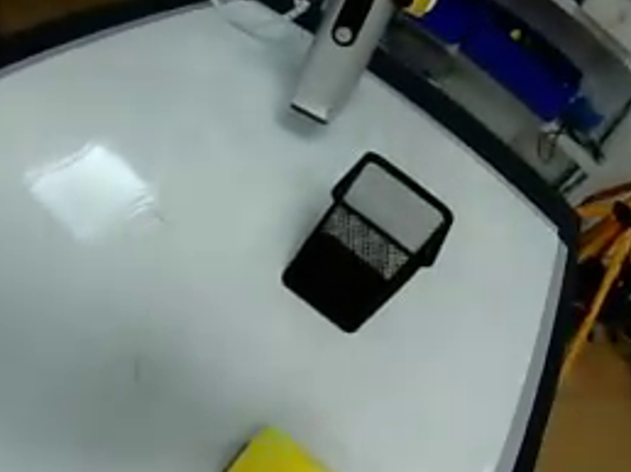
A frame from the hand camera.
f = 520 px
[request] Could you check if the spot at (255, 35) is closer to the camera than 10 inches?
[reply] No
[request] How far does the spot at (458, 338) lie from the point of view of this shot? Answer in a sentence.
[reply] The depth is 17.3 inches.
[request] how about the spot at (162, 272), is it farther than 30 inches from the camera
[reply] No
